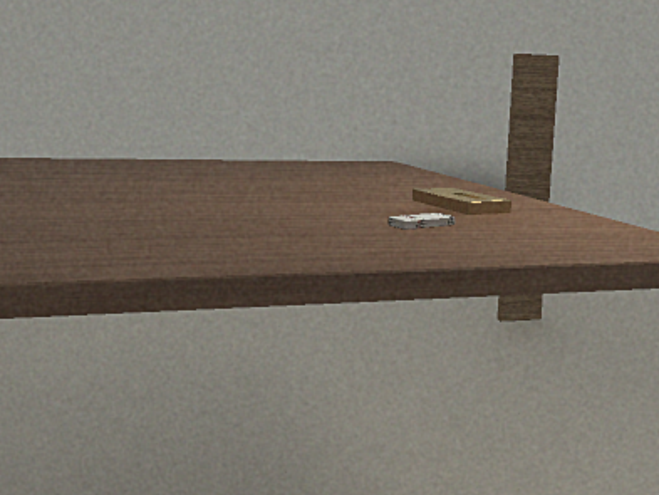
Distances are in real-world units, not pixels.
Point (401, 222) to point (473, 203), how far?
17.8 cm
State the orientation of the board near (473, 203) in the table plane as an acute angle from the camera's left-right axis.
65°
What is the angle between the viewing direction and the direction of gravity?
78°
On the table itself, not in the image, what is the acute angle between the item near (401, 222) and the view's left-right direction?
33°
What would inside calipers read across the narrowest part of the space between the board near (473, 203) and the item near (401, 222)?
8.1 cm
